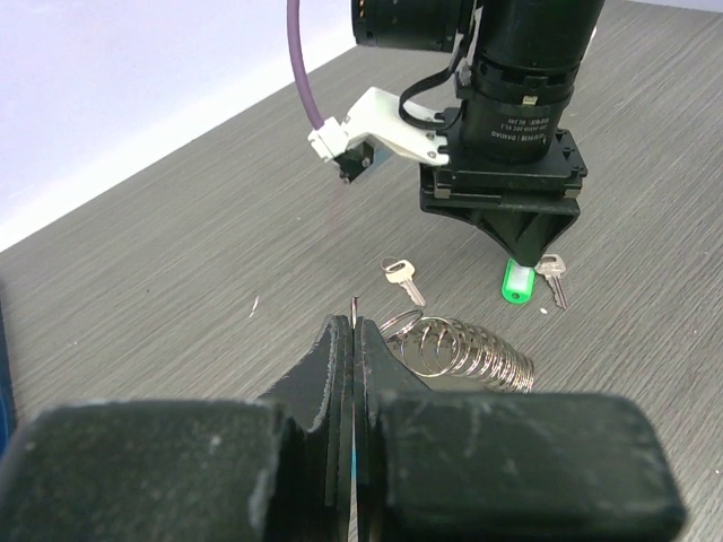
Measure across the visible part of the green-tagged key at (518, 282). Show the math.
Physical size ≈ 2.2 cm
Opposite edges: (504, 279), (532, 286)
Size in the image = √((532 - 504)² + (286 - 279)²) = 29 px
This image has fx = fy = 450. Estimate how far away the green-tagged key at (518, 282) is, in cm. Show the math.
Depth = focal length · physical size / size in the image = 450 · 2.2 / 29 = 34.1 cm
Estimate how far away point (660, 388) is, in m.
0.278
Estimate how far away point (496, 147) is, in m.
0.250
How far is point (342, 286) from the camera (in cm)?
38.6
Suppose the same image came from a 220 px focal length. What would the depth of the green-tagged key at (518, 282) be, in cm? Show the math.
Depth = focal length · physical size / size in the image = 220 · 2.2 / 29 = 16.7 cm
